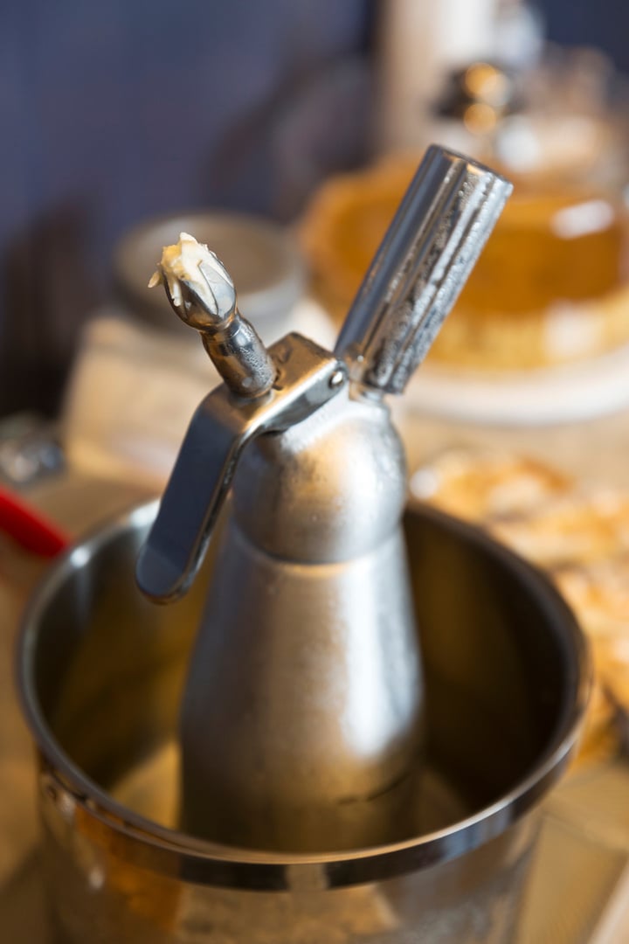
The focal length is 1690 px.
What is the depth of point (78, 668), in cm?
68.8
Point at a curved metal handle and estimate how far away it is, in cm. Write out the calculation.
Position in the image: (221, 461)
Edge pixels: (138, 583), (311, 342)
Span in the image = √((311 - 138)² + (583 - 342)²) = 297 px
Real span ≈ 9.5 cm
Depth = focal length × real span / span in the image = 1690 × 9.5 / 297 = 54.1 cm
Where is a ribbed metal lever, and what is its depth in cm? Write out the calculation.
Position in the image: (419, 268)
Edge pixels: (363, 381), (473, 163)
Span in the image = √((473 - 363)² + (381 - 163)²) = 244 px
Real span ≈ 8.3 cm
Depth = focal length × real span / span in the image = 1690 × 8.3 / 244 = 57.5 cm
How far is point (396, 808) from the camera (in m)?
0.65
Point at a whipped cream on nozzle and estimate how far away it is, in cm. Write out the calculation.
Position in the image: (195, 282)
Edge pixels: (169, 246), (222, 320)
Span in the image = √((222 - 169)² + (320 - 246)²) = 91 px
Real span ≈ 2.6 cm
Depth = focal length × real span / span in the image = 1690 × 2.6 / 91 = 48.3 cm
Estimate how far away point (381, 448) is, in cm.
58.5
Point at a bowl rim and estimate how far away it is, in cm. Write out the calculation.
Position in the image: (291, 864)
Edge pixels: (40, 760), (573, 746)
Span in the image = √((573 - 40)² + (760 - 746)²) = 533 px
Real span ≈ 17.8 cm
Depth = focal length × real span / span in the image = 1690 × 17.8 / 533 = 56.4 cm
